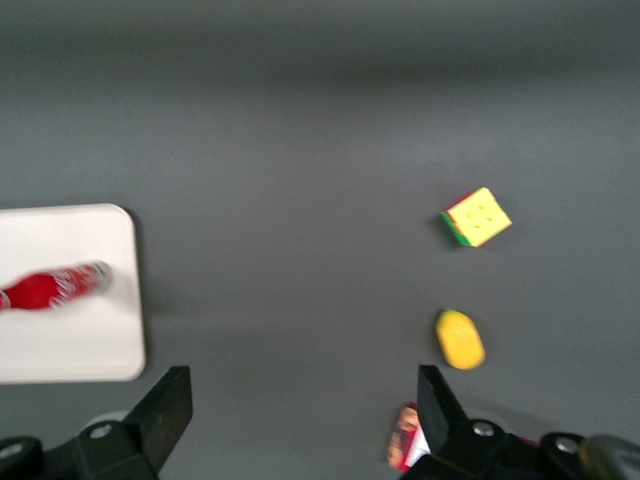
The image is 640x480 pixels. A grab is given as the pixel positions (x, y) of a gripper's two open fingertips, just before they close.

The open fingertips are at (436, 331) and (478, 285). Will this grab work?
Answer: No

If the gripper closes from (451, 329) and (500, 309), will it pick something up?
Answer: No

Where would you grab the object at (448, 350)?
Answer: [[432, 343], [479, 329]]

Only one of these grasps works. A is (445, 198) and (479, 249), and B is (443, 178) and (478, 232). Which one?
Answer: A

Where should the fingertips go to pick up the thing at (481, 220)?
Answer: [[459, 188], [482, 248]]

